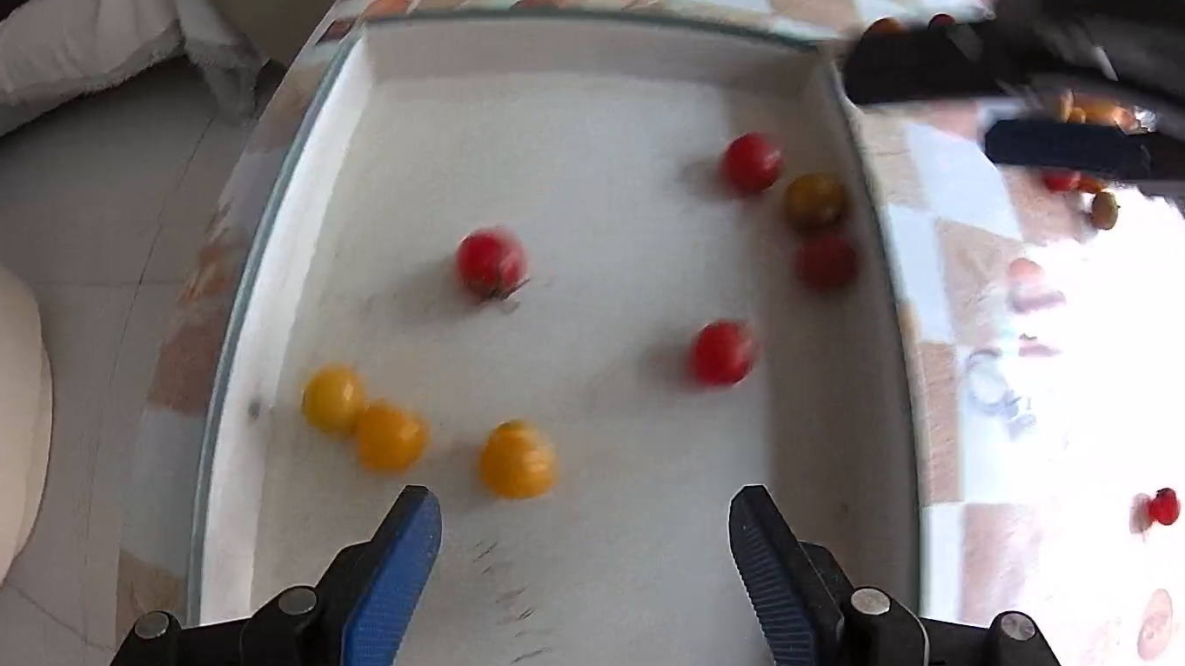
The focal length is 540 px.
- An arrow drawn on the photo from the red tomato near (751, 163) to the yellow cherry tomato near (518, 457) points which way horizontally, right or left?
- Left
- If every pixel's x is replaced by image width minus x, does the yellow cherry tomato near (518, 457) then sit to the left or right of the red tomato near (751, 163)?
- Right
